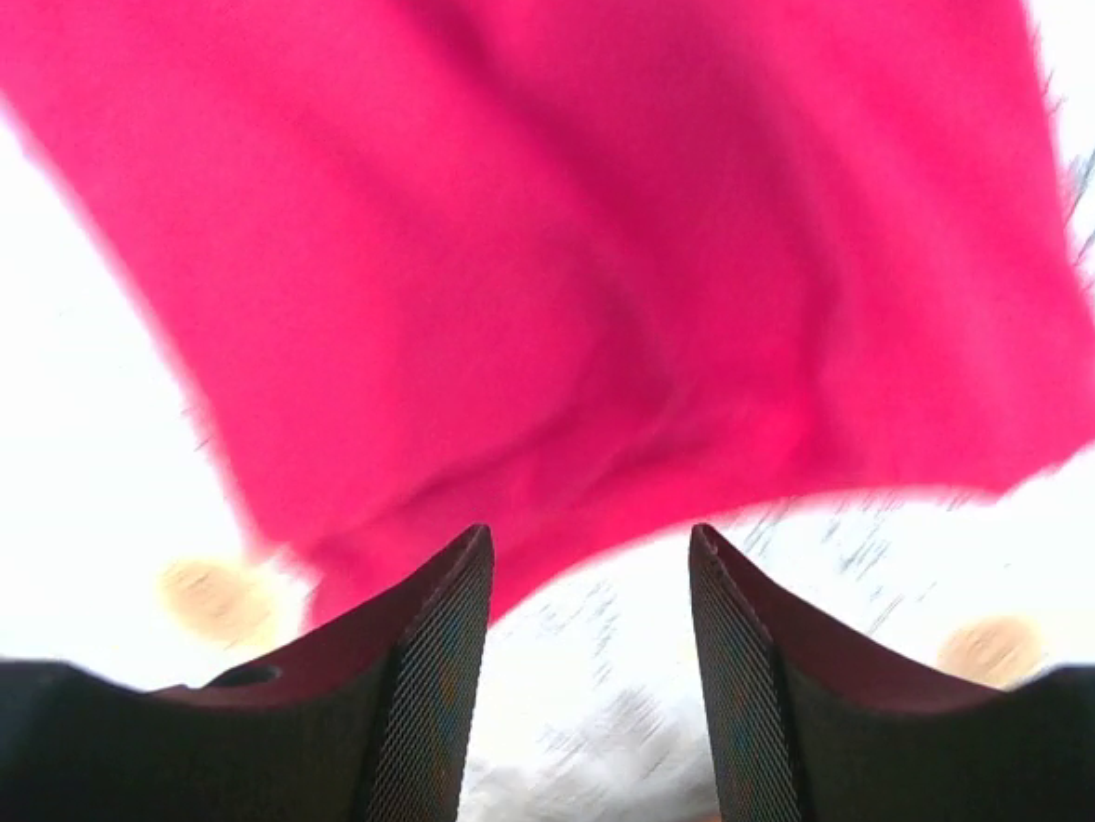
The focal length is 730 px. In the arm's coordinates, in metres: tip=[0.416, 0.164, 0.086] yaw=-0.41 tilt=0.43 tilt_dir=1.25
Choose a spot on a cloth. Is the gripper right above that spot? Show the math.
Cloth: at (443, 240)
Going straight down, the gripper lands at: (600, 417)
Gap right in the image ≈ -0.039 m
Gap up in the image ≈ 0.050 m
Image right, in the arm's axes = (cos(yaw), sin(yaw)) = (cos(-0.41), sin(-0.41)) = (0.917, -0.399)
Image up, in the arm's axes = (-sin(yaw), cos(yaw)) = (0.399, 0.917)
Move = gap right × image right + gap up × image up = -0.039 × (0.917, -0.399) + 0.050 × (0.399, 0.917) = (-0.016, 0.061) m
Goal = tip + move = (0.416, 0.164) + (-0.016, 0.061) = (0.400, 0.225) m
Distance to move = √((-0.016)² + 0.061²) = 0.063 m
Lined up (within 0.02 m)? 0.063 ≥ 0.02, so no
